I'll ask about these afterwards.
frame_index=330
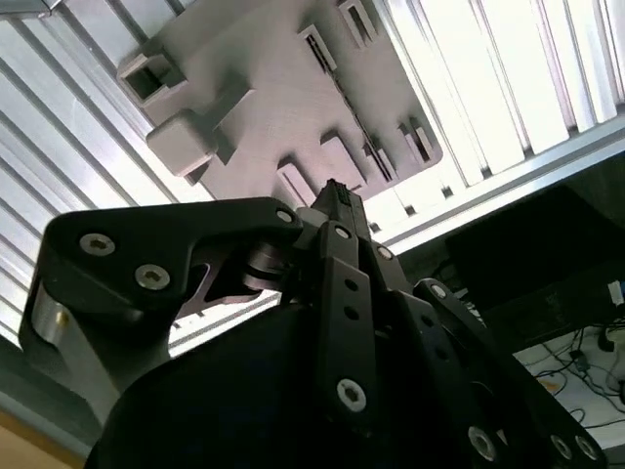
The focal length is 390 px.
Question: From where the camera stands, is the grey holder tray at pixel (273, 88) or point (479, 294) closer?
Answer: the grey holder tray at pixel (273, 88)

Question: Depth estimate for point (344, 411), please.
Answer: ~2.5 in

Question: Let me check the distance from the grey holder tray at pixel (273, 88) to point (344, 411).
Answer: ~12.0 in

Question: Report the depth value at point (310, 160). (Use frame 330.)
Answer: ~14.1 in

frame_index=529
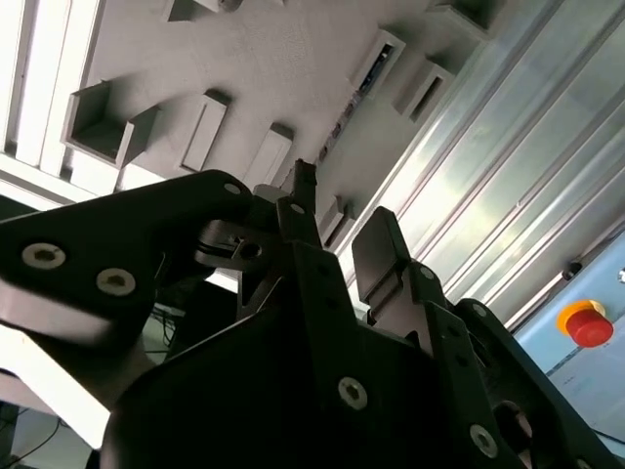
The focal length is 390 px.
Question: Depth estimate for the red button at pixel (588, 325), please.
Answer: ~11.5 in

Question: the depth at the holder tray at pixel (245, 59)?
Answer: ~9.5 in

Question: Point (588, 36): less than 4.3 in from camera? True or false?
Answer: false

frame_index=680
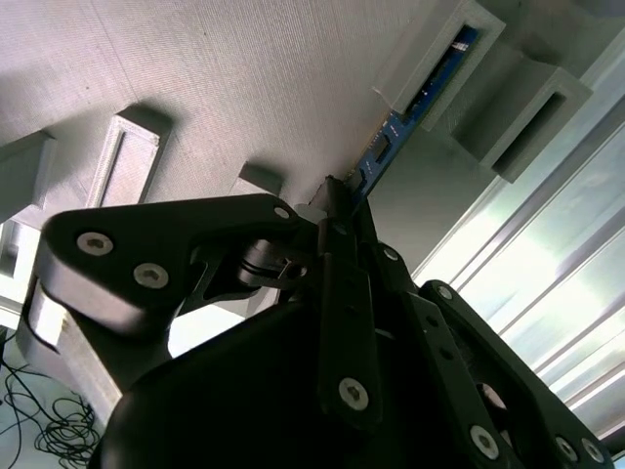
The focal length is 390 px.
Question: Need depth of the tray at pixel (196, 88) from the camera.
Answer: ~5.4 in

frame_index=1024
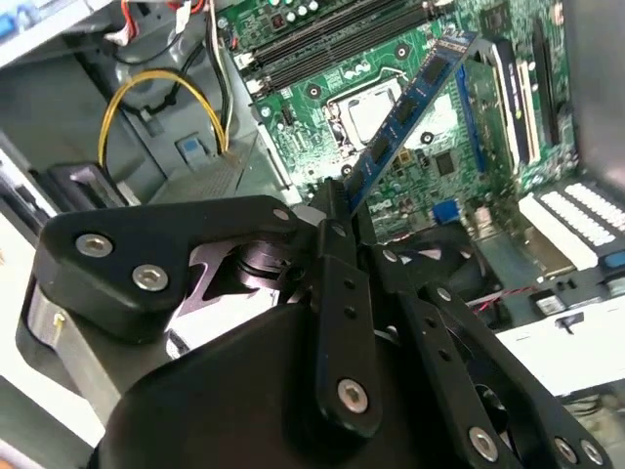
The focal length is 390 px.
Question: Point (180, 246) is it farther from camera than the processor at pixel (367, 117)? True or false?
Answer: false

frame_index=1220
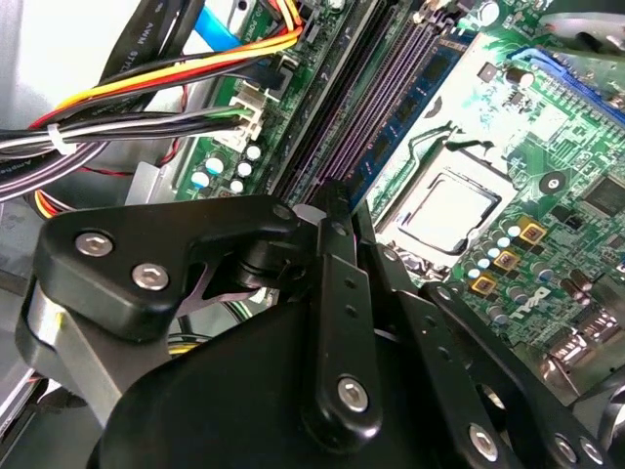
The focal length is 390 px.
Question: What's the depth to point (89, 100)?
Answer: ~4.4 in

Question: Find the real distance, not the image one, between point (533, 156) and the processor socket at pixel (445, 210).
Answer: ~1.8 in

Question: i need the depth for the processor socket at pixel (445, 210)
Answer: ~7.2 in

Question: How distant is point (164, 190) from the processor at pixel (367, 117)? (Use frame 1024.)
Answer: ~6.9 in

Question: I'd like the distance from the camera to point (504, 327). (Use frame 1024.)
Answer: ~9.5 in

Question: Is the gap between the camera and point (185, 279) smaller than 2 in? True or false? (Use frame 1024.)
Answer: false

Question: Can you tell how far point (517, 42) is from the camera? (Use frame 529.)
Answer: ~9.4 in

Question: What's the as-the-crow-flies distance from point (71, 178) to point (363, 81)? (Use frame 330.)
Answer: ~11.8 in

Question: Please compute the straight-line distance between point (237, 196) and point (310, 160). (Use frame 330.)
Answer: ~3.2 in

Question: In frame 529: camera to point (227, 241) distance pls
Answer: ~4.0 in

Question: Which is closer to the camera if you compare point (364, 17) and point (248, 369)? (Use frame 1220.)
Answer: point (248, 369)

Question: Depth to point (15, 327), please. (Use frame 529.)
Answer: ~2.5 in

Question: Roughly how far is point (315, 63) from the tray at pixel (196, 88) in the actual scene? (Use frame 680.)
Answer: ~1.7 in

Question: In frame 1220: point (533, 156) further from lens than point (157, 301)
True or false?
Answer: true

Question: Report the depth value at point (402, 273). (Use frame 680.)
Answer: ~4.7 in

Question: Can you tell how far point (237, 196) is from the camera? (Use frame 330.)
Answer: ~15.0 in

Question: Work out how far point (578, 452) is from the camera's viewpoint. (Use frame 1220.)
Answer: ~3.1 in

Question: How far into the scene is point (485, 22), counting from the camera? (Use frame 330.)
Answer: ~11.8 in

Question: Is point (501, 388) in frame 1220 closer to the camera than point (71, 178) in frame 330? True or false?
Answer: true

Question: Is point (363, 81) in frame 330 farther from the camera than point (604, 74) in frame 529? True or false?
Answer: true

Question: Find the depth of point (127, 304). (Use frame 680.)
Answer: ~2.6 in

